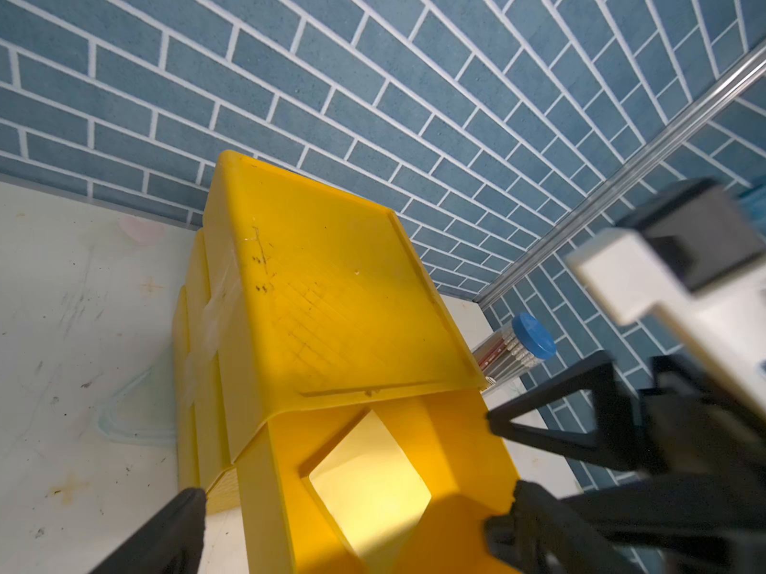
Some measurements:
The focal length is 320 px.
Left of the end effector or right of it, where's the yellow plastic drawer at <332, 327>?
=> Left.
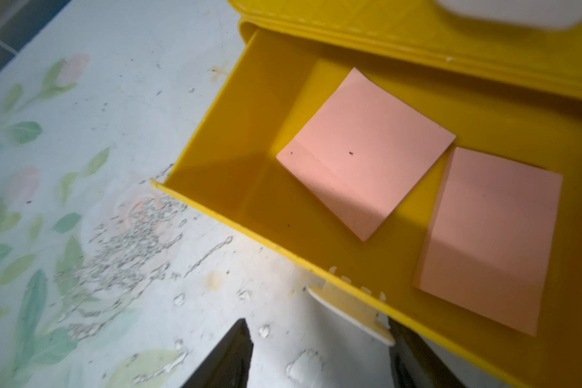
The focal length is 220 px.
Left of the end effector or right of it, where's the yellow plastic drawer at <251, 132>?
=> Left.
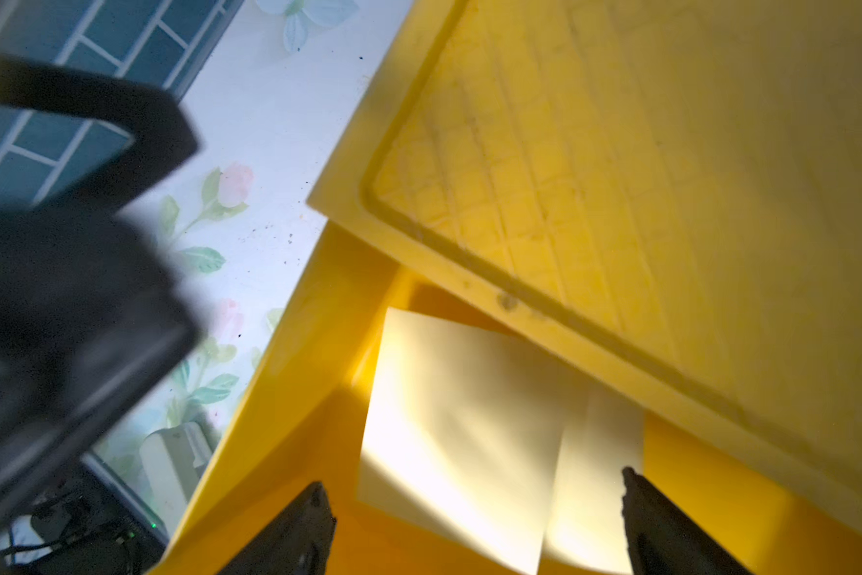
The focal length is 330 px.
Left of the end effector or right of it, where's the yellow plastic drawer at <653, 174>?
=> Right.
